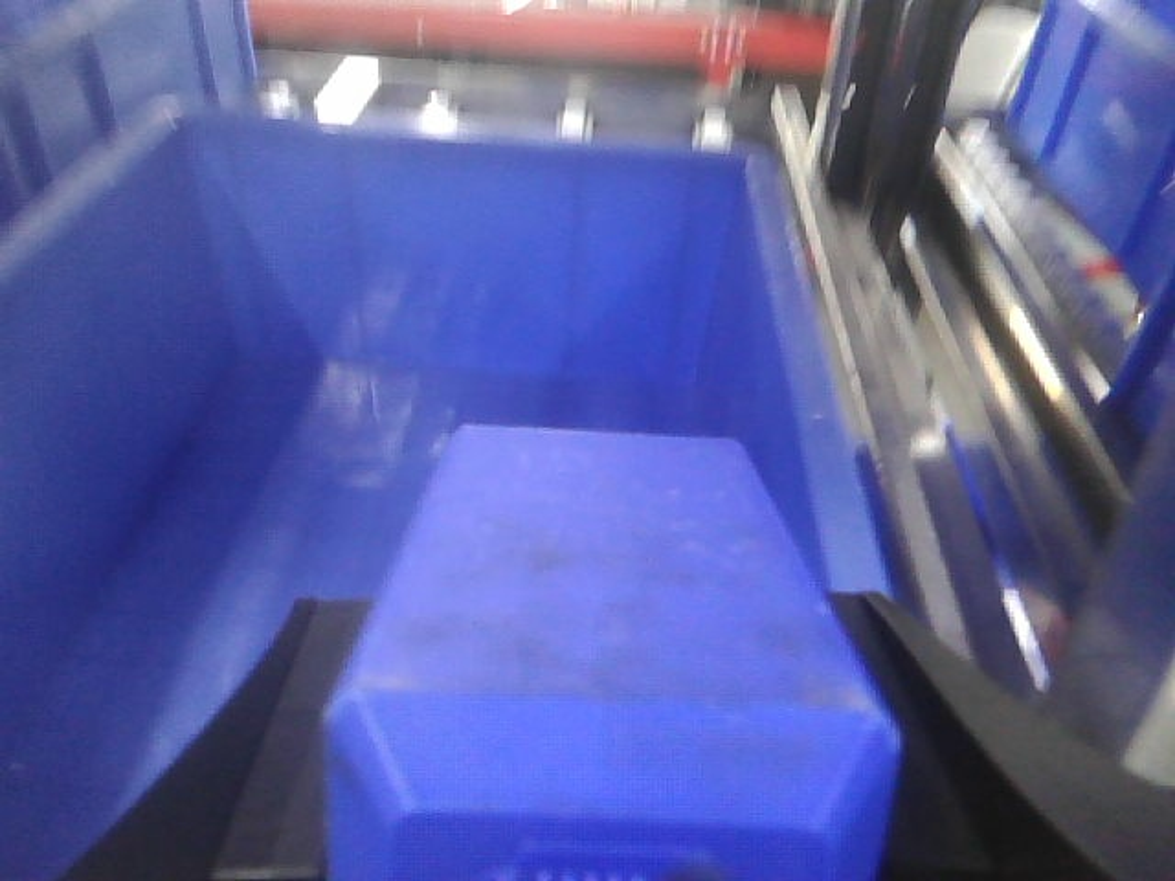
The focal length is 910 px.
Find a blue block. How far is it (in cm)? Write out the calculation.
Location: (606, 683)
Endpoints: (355, 653), (852, 653)
Apparent span = 852 − 355 = 497 px
Actual span ≈ 4.3 cm
Depth = focal length × actual span / apparent span = 910 × 4.3 / 497 = 7.9 cm
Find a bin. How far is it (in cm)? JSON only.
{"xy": [259, 312], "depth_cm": 58.5}
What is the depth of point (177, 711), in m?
0.41
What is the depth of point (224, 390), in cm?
57.7
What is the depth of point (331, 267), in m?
0.57
